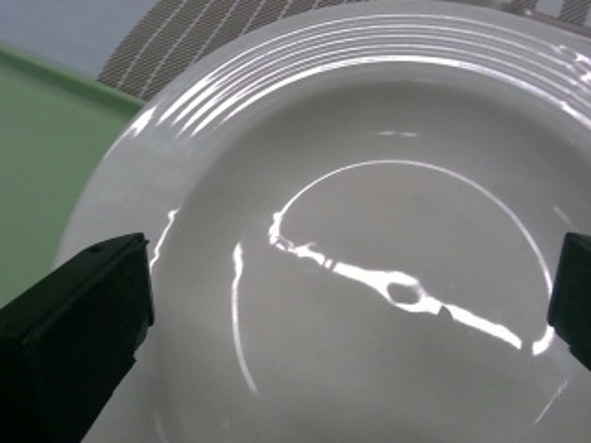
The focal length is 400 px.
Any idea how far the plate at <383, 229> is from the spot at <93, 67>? Around 15.8 cm, point to point.
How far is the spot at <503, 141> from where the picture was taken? Looks like 14.2 cm.
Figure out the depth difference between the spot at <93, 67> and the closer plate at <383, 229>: 4.7 cm, approximately.
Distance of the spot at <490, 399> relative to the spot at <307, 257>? 7.6 cm
